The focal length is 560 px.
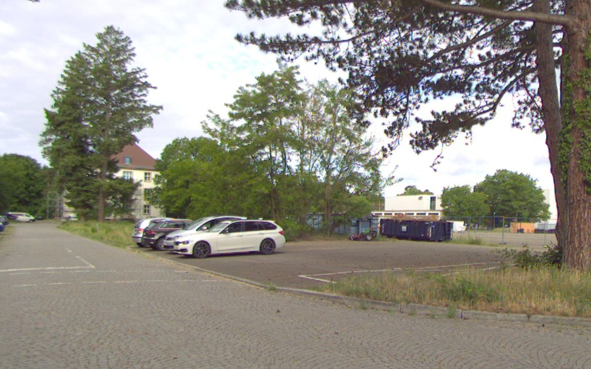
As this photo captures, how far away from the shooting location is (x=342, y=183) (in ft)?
123

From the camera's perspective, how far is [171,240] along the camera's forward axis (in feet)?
73.1

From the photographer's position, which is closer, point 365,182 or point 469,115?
point 469,115

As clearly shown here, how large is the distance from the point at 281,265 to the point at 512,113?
393 inches

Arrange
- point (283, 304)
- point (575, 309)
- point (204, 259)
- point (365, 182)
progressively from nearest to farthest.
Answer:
1. point (575, 309)
2. point (283, 304)
3. point (204, 259)
4. point (365, 182)

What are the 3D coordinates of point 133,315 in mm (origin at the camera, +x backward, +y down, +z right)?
(-8483, 1892, -2410)

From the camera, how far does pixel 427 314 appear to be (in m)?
9.06

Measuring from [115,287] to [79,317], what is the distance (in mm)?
3315

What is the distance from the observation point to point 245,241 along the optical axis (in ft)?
74.9

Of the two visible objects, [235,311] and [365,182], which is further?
[365,182]

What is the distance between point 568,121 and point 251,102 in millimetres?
22327

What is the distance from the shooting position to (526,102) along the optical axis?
19431mm

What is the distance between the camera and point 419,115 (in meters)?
18.9

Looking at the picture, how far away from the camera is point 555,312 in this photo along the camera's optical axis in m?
8.48

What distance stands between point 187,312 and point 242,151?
23575 mm

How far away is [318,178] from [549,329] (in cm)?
2601

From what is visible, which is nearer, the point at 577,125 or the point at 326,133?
the point at 577,125

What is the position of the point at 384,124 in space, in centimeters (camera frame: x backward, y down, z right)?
(-1907, -198, 309)

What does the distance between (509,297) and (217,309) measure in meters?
5.05

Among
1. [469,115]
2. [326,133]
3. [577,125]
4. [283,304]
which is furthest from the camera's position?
[326,133]

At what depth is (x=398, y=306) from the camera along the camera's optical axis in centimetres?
973

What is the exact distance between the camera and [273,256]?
2046 centimetres

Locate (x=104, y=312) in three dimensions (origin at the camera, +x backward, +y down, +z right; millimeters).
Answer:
(-8737, 1905, -2916)
